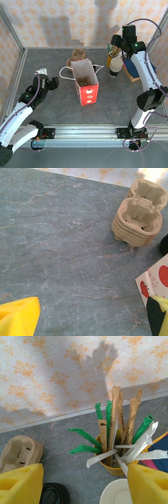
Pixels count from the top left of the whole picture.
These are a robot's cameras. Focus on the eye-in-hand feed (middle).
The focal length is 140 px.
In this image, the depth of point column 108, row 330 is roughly twenty-seven centimetres.
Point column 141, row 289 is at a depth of thirty-one centimetres.
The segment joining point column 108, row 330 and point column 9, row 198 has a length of forty-three centimetres.
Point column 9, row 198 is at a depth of forty-one centimetres.
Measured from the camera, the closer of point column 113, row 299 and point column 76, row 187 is point column 113, row 299.
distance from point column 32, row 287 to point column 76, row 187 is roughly thirty-five centimetres
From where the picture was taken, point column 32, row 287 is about twenty-nine centimetres away.
